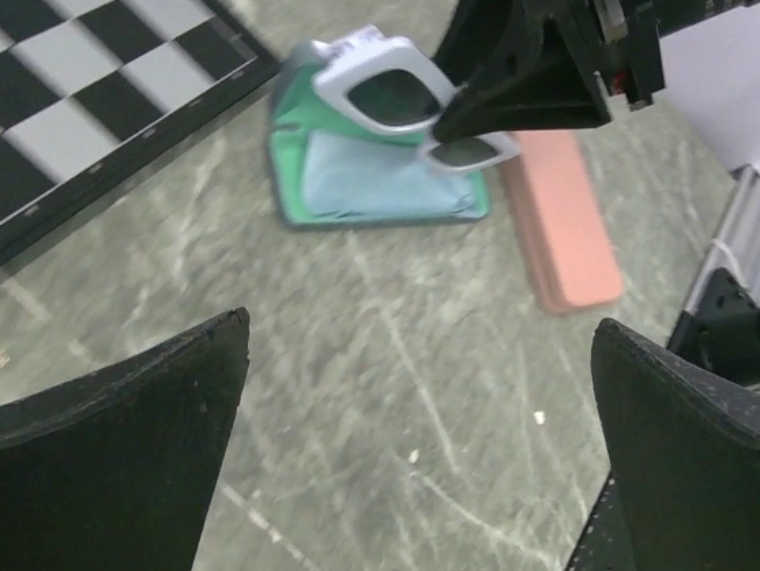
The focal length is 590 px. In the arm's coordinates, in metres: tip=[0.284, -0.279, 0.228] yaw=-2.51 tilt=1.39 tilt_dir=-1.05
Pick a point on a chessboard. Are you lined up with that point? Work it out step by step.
Chessboard: at (37, 93)
Going straight down, the gripper lands at: (233, 443)
Offset right in the image ~ -0.133 m
Offset up in the image ~ 0.158 m
Image right, in the arm's axes = (cos(yaw), sin(yaw)) = (cos(-2.51), sin(-2.51)) = (-0.807, -0.590)
Image up, in the arm's axes = (-sin(yaw), cos(yaw)) = (0.590, -0.807)
Move = offset right * image right + offset up * image up = -0.133 * (-0.807, -0.590) + 0.158 * (0.590, -0.807) = (0.201, -0.049) m
Goal = tip + move = (0.284, -0.279) + (0.201, -0.049) = (0.485, -0.328) m
Distance to move = sqrt(0.201**2 + (-0.049)**2) = 0.207 m
Lined up (within 0.02 m)? 0.207 >= 0.02, so no
